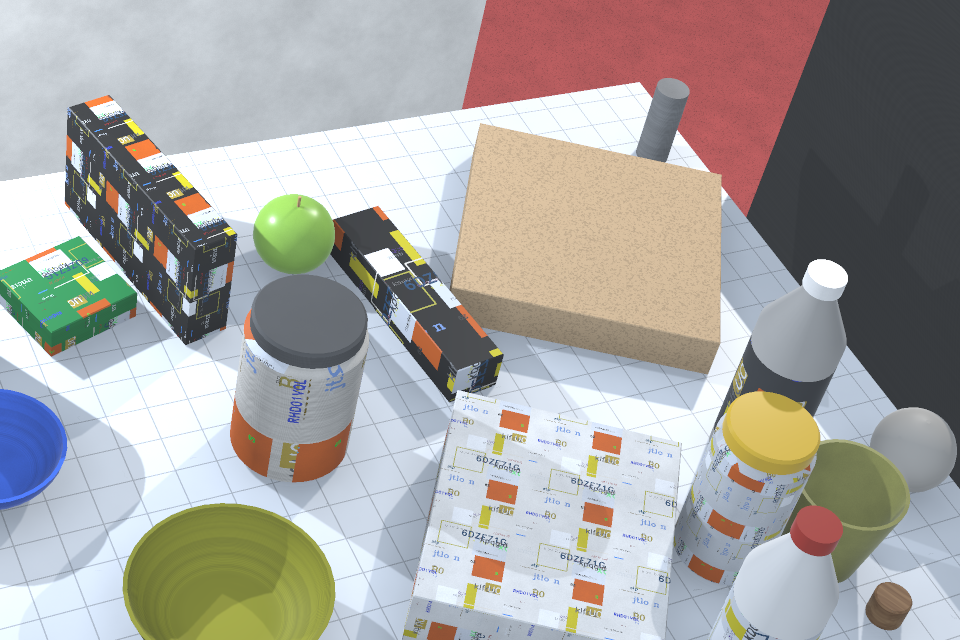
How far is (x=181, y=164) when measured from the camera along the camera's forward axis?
1538 millimetres

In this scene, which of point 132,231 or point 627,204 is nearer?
point 132,231

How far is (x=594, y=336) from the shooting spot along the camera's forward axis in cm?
145.8

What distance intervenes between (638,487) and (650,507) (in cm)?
1.9

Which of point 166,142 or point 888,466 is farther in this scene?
point 166,142

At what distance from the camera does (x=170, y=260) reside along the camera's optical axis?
53.46 inches

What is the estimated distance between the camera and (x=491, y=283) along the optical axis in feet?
4.752

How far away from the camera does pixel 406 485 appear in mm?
1332

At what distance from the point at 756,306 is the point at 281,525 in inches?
20.00

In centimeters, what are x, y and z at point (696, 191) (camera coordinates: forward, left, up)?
(158.2, -19.1, 11.3)

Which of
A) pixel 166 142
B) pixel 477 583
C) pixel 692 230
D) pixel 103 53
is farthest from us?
pixel 166 142

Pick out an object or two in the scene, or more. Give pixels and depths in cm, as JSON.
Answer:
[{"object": "box", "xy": [591, 249], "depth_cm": 150.1}]

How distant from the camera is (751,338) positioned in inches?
52.82

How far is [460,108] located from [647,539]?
97.5 cm

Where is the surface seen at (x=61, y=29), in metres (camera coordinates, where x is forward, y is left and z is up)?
(1.796, 0.419, 0.291)

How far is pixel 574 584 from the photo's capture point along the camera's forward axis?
121.6 cm

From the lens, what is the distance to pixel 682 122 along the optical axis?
328.5cm

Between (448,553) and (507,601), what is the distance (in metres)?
0.053
